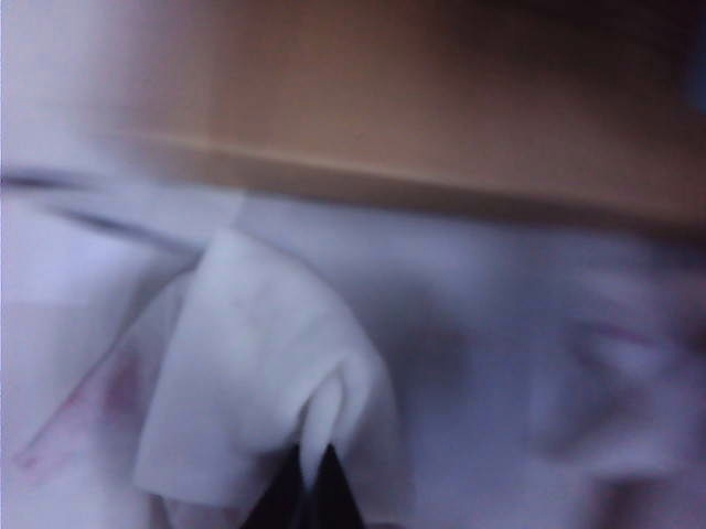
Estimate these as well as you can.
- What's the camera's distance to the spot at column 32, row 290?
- About 93 millimetres.
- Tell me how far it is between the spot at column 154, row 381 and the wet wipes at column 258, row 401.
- About 20 millimetres.
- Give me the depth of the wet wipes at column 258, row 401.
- About 100 millimetres.
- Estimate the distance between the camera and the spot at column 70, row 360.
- About 95 millimetres.
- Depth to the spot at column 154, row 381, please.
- About 97 millimetres.
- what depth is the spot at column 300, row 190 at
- About 101 millimetres.
